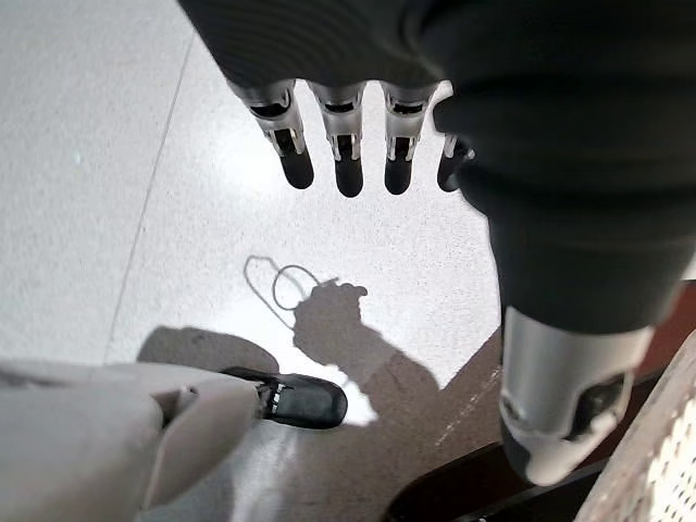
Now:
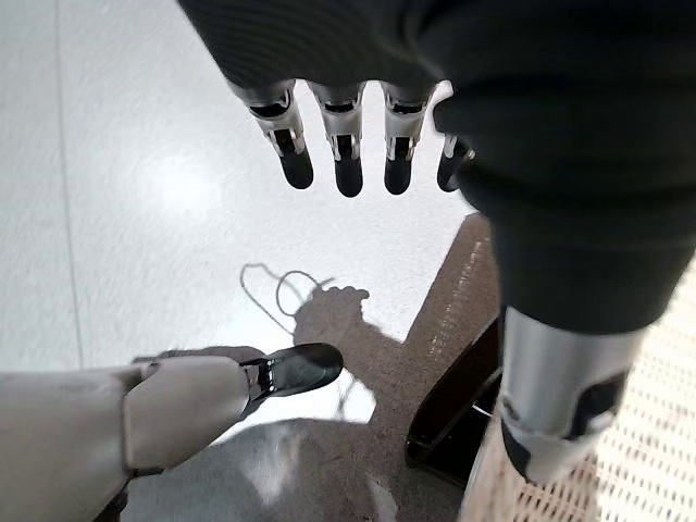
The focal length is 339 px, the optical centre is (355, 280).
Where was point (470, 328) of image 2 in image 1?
[487, 422]
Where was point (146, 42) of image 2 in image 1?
hidden
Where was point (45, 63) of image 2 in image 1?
[175, 35]
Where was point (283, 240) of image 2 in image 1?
[332, 269]
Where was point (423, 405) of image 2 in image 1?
[413, 484]
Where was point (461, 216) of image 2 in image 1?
hidden
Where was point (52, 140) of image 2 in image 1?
[158, 110]
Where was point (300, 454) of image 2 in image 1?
[277, 485]
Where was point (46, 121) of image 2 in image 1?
[159, 90]
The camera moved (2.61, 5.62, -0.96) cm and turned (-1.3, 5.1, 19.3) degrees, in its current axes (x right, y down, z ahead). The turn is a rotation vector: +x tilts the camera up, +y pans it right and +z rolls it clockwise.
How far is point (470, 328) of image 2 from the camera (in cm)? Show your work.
Same point in image 1: (487, 422)
Lens distortion: small
Without the rotation = (487, 422) rotated by (1.3, -5.1, -19.3) degrees = (489, 364)
Parallax in y = 364 − 328 = 36 px
Pixels from centre = 364 − 280 = 84 px
Depth = (focal length × move down − pixels from centre × move ahead) ÷ parallax = (339 × 5.62 − 84 × (-0.96)) ÷ 36 = (1905.18 − (-80.64)) ÷ 36 = 1985.82 ÷ 36 = 55.2 cm
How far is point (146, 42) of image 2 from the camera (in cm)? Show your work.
Same point in image 1: hidden, so can't triangulate
Depth by eye ≈ 58.0 cm
